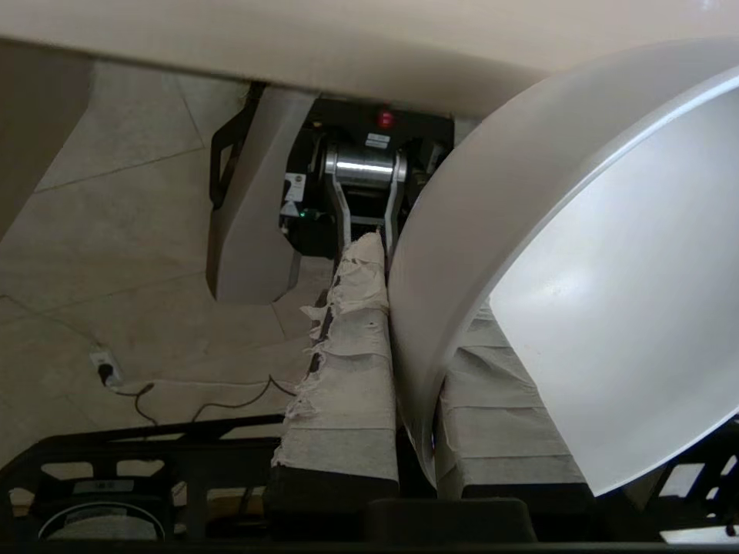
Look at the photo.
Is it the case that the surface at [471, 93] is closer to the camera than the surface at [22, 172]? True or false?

true

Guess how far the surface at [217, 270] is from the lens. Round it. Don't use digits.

one hundred two centimetres

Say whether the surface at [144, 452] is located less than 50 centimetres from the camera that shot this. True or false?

true

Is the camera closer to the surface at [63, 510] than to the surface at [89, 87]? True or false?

true

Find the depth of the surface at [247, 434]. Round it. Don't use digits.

forty centimetres

